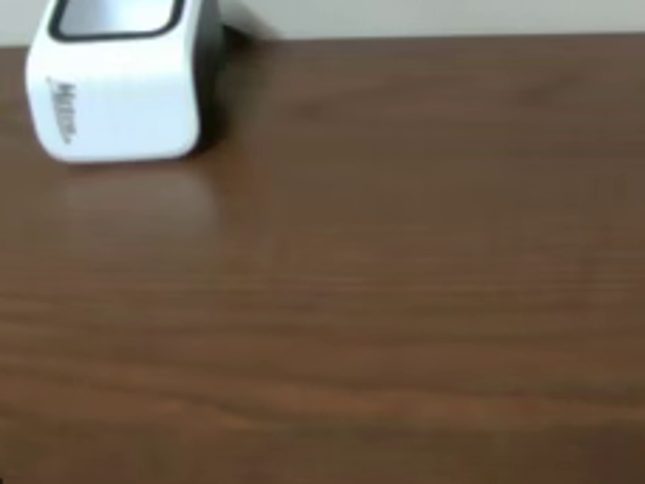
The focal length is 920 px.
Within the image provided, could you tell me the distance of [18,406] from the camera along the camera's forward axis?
37.0 centimetres

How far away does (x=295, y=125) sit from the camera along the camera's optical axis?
52.7 cm

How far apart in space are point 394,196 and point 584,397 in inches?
6.29

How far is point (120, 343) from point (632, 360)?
204 mm

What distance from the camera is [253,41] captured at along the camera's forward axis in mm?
636

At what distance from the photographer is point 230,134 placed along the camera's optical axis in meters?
0.530

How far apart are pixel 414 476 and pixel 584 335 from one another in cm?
9.3

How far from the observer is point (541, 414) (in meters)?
0.327

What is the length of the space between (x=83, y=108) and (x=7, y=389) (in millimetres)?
173

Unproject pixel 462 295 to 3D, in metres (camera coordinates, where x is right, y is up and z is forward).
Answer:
(0.060, -0.022, 0.386)

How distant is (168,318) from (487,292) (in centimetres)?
13.5

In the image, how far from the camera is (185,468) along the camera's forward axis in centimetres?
33.2

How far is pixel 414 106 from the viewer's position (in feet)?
1.739

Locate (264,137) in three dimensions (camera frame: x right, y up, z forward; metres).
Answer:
(-0.031, 0.059, 0.522)

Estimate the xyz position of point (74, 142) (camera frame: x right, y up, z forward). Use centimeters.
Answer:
(-13.0, 5.4, 50.9)

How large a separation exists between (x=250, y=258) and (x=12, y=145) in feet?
0.644

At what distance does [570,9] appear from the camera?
1.894 ft

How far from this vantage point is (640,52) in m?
0.556
